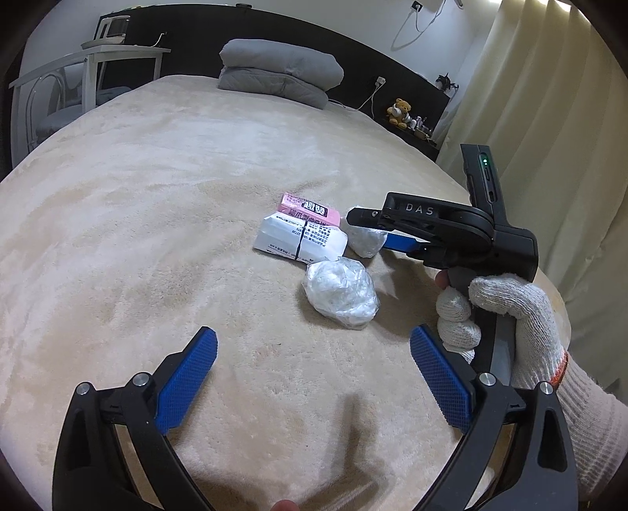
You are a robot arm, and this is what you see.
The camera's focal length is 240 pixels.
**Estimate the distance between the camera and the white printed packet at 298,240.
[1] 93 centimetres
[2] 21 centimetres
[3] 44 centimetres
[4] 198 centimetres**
[2]

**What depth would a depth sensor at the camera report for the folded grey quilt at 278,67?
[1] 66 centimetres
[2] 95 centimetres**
[2]

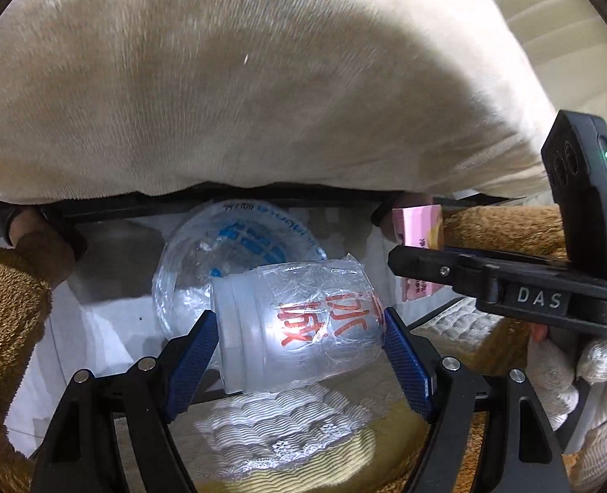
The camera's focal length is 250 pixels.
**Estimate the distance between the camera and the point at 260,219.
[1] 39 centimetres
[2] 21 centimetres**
[1]

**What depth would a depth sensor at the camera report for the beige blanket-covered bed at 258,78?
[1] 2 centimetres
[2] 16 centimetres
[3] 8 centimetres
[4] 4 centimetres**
[3]

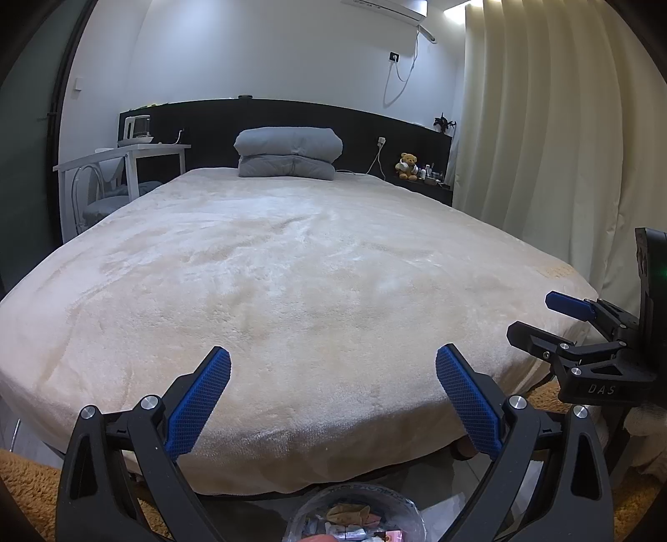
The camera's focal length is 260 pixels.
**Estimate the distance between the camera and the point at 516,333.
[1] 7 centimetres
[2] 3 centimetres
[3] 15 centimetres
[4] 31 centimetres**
[3]

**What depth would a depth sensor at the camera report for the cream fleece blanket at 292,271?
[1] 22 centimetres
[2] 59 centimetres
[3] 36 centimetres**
[3]

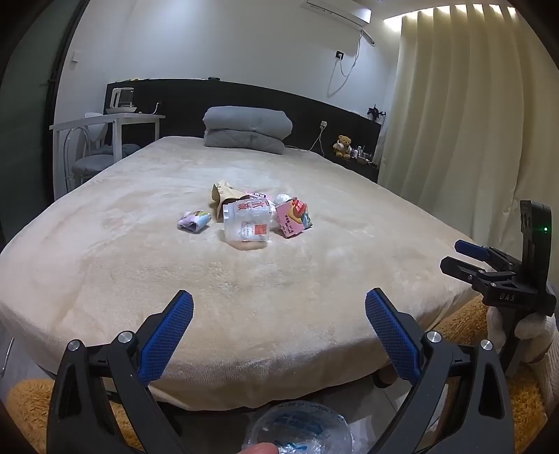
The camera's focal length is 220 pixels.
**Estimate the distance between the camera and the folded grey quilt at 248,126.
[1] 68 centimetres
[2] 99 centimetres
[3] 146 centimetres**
[3]

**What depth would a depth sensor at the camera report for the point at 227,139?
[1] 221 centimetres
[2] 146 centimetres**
[2]

